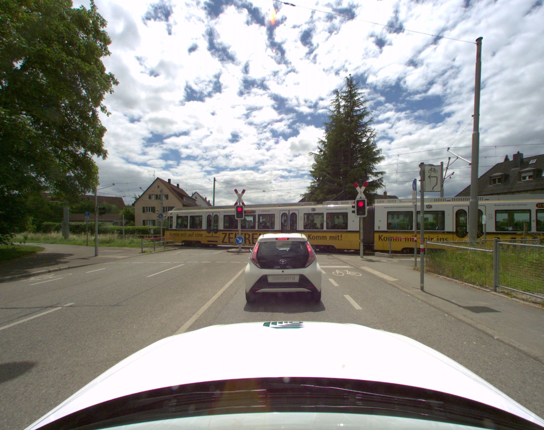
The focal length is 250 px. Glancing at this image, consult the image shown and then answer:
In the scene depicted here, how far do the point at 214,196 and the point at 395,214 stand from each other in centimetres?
2995

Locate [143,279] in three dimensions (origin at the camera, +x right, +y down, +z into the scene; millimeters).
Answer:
(-4034, 2025, 7759)

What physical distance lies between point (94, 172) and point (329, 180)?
63.6ft

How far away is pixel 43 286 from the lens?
23.4ft

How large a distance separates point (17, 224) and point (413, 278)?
19865 millimetres

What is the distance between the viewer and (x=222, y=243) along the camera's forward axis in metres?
21.3

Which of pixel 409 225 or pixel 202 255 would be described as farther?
pixel 409 225

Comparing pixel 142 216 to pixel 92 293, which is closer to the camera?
pixel 92 293

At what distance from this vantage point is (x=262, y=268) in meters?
5.02

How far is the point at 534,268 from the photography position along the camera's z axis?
22.2ft

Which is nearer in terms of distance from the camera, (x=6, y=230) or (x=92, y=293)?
(x=92, y=293)

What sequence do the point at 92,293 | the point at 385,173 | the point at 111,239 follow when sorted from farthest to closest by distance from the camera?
the point at 385,173
the point at 111,239
the point at 92,293

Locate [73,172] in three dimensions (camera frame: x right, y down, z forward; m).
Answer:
(-12.79, -2.69, 16.47)

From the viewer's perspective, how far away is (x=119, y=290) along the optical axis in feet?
21.3

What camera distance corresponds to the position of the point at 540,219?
14240mm

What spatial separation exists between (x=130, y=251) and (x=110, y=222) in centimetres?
3671

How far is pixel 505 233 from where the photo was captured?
1299cm

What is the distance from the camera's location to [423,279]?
6.94 m

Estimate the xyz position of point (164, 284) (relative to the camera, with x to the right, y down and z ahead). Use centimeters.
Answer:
(-306, 196, 702)

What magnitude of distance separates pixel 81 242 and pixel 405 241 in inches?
1108

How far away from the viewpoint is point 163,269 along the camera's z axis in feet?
32.8

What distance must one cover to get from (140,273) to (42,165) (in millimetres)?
6764

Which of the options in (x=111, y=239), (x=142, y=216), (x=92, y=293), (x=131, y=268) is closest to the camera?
(x=92, y=293)
